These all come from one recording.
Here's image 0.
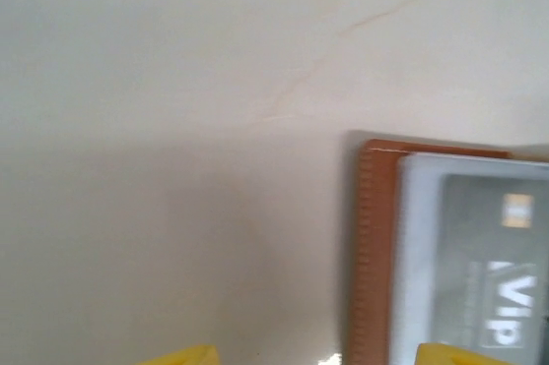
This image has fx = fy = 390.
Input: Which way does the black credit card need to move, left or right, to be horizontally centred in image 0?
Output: left
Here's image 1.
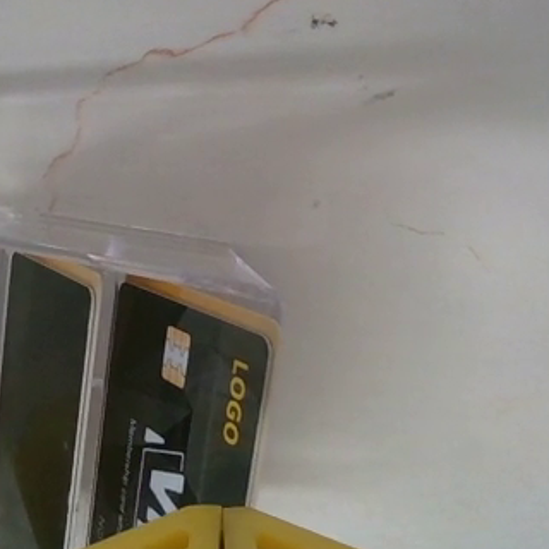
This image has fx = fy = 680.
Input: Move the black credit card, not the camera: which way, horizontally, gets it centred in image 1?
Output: right
